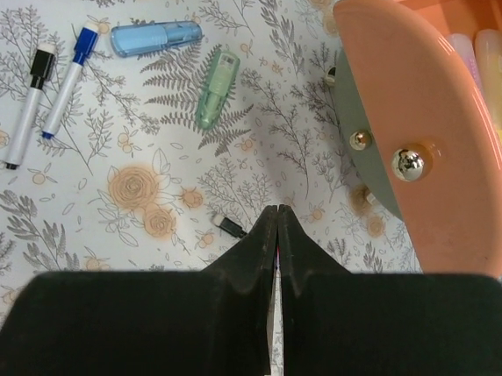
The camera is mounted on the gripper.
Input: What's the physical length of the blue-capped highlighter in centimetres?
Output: I'd guess 8.6 cm.
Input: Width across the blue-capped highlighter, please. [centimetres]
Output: 2.6 cm wide.
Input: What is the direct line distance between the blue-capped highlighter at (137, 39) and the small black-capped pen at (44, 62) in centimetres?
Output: About 8.0 cm, straight-line.
